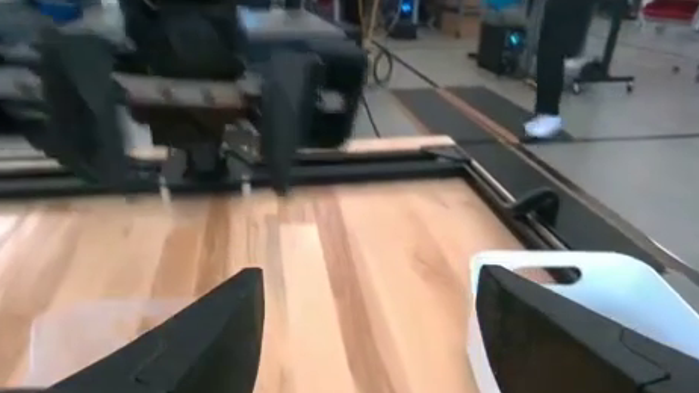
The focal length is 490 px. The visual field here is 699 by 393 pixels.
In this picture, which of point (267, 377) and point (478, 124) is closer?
point (267, 377)

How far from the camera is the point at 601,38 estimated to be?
16.623 ft

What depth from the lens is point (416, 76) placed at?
16.755ft

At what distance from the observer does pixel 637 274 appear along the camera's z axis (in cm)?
38.8

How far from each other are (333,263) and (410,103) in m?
3.876

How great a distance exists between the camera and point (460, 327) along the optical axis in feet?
1.432

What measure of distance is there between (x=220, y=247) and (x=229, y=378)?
0.479 metres

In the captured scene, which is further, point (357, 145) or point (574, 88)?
point (574, 88)

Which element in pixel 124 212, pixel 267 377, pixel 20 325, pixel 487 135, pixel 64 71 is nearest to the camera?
pixel 64 71

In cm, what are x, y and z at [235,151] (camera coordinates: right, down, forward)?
(-16.3, -6.3, 68.8)

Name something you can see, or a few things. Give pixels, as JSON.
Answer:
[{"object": "person", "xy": [569, 21]}]

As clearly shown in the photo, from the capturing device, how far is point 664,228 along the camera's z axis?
2475mm

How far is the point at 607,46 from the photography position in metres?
5.058

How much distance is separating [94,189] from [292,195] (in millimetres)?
264

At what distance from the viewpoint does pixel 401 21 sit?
594.4cm

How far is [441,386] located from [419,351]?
0.038 metres

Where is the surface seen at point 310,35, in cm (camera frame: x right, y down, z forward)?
(-2.0, -8.3, 25.3)

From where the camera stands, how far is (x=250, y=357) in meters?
0.090
